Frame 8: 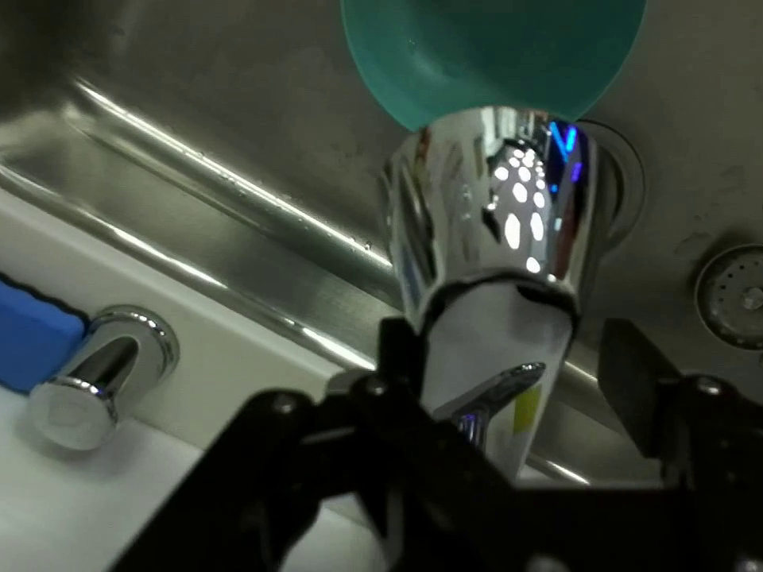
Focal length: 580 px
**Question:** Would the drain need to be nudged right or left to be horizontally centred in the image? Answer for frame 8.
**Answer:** Left

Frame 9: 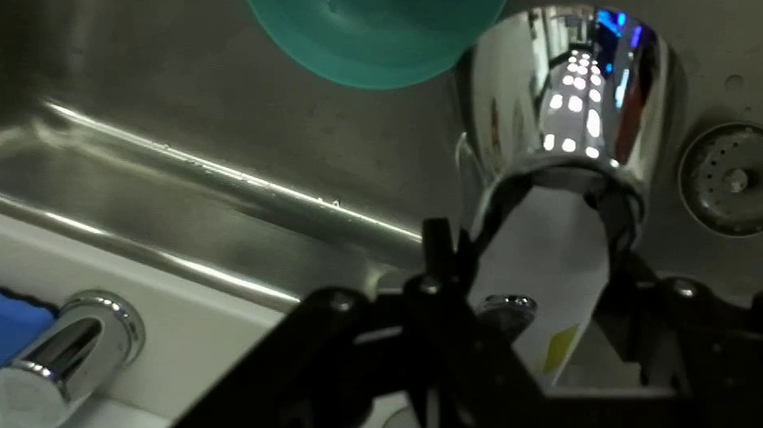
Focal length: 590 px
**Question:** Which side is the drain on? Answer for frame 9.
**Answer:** Right

